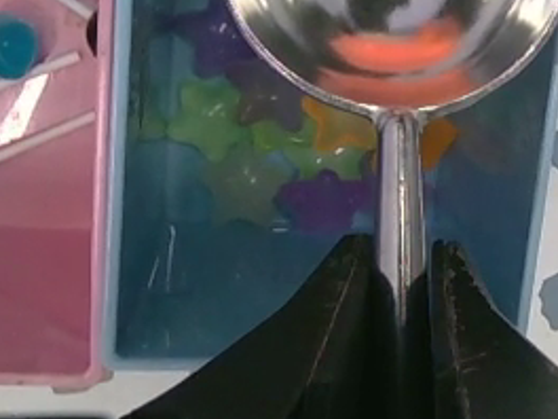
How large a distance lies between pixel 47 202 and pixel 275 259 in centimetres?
6.0

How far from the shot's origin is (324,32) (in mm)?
127

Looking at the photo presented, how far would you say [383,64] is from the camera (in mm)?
127

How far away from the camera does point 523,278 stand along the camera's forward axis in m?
0.149

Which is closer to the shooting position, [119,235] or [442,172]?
[119,235]

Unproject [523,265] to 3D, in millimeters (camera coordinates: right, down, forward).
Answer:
(45, 11, 149)

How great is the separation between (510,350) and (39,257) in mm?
126

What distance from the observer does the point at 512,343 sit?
98mm

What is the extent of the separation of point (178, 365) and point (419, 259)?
46mm

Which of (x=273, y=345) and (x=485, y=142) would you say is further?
(x=485, y=142)

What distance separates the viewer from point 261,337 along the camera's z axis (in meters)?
0.103

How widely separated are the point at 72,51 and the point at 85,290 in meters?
0.057

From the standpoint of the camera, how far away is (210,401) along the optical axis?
8.4 centimetres

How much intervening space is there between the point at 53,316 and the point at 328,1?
8.1 cm

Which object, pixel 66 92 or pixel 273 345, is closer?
pixel 273 345

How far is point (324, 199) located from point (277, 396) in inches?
4.70

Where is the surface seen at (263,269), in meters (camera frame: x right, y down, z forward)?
(-0.003, 0.013, 0.182)

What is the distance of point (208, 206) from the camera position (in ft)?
0.675

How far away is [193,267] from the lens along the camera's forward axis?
0.182 metres

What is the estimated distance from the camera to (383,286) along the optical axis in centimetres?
12.6

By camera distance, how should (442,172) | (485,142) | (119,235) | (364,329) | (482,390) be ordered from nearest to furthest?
1. (482,390)
2. (364,329)
3. (119,235)
4. (485,142)
5. (442,172)

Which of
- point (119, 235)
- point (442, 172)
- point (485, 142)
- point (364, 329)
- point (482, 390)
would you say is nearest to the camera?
point (482, 390)

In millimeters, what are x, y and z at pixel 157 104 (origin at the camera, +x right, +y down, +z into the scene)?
(-25, -22, 180)
